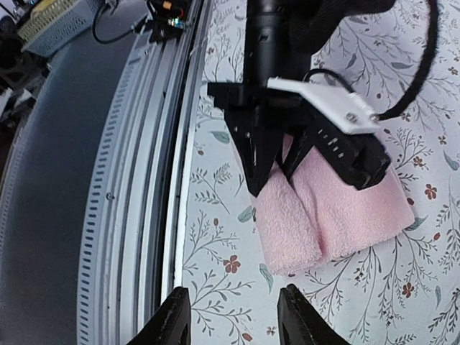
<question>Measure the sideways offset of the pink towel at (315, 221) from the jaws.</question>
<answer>Right: 0.076 meters.</answer>
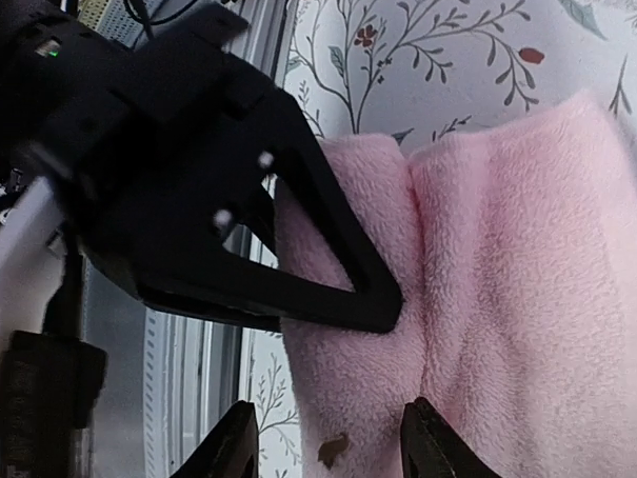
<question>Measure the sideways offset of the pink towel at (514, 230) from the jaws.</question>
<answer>Right: 0.061 meters.</answer>
